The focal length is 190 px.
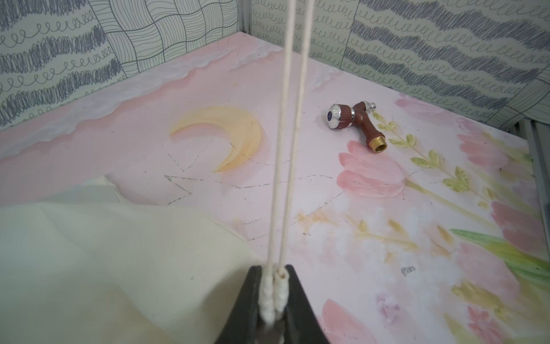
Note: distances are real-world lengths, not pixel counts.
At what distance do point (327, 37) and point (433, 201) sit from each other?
18.49 inches

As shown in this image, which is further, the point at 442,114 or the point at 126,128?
the point at 442,114

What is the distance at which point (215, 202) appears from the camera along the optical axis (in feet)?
0.819

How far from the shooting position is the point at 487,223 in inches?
9.84

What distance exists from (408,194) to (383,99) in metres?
0.226

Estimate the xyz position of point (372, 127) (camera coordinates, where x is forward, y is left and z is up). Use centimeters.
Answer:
(31.9, -16.8, 6.2)

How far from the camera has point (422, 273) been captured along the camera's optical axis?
0.692 ft

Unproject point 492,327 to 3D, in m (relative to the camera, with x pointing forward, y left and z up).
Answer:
(0.186, -0.213, -0.144)

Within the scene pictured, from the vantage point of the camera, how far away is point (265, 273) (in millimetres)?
81

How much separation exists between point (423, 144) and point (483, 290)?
20.9 cm

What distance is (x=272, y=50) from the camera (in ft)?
1.737

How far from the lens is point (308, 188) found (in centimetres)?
26.9

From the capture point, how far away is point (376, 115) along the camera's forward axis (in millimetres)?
378

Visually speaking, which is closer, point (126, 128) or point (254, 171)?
point (254, 171)

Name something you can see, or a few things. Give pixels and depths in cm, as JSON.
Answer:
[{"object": "brown tap fitting", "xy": [354, 119], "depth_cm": 33.3}]

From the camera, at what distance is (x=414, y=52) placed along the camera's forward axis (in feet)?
1.439

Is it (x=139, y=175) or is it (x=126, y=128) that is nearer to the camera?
(x=139, y=175)

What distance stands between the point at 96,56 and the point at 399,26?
64.0 cm
